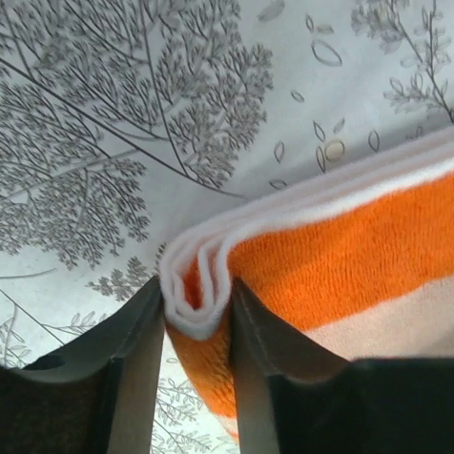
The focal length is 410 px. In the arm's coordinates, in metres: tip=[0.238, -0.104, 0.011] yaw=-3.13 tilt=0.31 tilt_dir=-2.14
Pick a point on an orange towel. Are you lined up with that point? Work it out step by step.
Orange towel: at (417, 205)
Going straight down, the gripper lands at: (195, 286)
Gap right in the image: about 0.072 m
Gap up in the image: about 0.033 m
Image right, in the arm's axes = (cos(yaw), sin(yaw)) = (cos(-3.13), sin(-3.13)) = (-1.000, -0.012)
Image up, in the arm's axes = (-sin(yaw), cos(yaw)) = (0.012, -1.000)
Move = gap right * image right + gap up * image up = 0.072 * (-1.000, -0.012) + 0.033 * (0.012, -1.000) = (-0.072, -0.034) m
New position = tip + move = (0.238, -0.104) + (-0.072, -0.034) = (0.166, -0.138) m
Length of the move = sqrt((-0.072)^2 + (-0.034)^2) = 0.080 m
Lined up (within 0.02 m)? 0.080 >= 0.02, so no
